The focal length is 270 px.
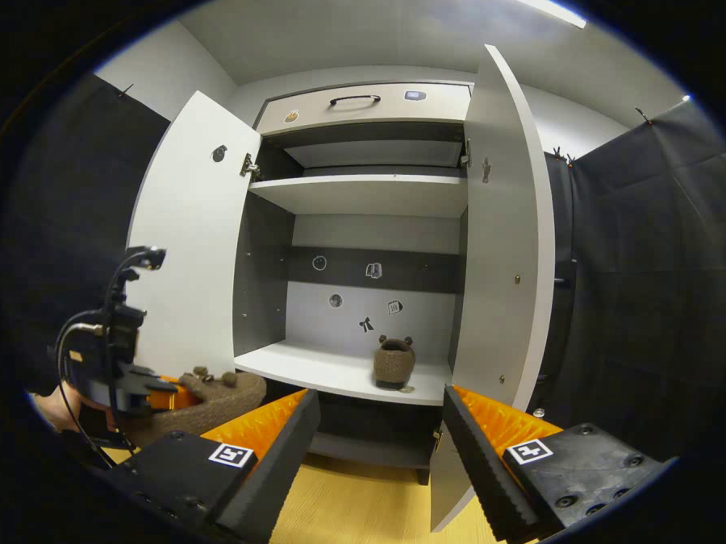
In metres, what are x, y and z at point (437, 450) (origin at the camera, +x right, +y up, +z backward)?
(0.133, -0.381, -0.354)

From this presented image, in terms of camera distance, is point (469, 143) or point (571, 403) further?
point (571, 403)

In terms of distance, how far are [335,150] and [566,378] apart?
1248 millimetres

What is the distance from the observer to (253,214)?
22.58 inches

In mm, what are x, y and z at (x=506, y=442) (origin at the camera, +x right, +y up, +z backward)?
(57, -79, -69)

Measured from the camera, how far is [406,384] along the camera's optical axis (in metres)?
0.479

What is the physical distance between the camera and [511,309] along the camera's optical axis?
20.1 cm

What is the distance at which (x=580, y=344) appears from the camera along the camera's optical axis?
27.34 inches

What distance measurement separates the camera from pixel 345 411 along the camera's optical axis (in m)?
0.620

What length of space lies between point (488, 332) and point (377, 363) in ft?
0.944

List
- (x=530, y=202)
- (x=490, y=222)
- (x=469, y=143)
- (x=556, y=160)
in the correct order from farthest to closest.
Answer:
(x=556, y=160) → (x=469, y=143) → (x=490, y=222) → (x=530, y=202)

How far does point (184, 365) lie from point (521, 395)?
0.506 m

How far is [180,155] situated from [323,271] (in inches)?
21.75

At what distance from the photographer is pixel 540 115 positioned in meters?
0.955

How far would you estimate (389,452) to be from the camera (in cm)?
42.8

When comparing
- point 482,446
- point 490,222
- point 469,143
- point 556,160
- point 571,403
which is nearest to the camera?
point 482,446

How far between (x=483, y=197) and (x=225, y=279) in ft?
1.663

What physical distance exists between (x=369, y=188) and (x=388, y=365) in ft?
1.351

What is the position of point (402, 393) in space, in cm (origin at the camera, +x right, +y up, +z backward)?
(7.1, -26.0, -42.9)

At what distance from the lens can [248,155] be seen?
0.489 metres

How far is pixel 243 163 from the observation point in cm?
48.1

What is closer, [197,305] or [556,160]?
[197,305]

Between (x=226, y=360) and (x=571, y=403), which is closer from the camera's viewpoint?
(x=226, y=360)
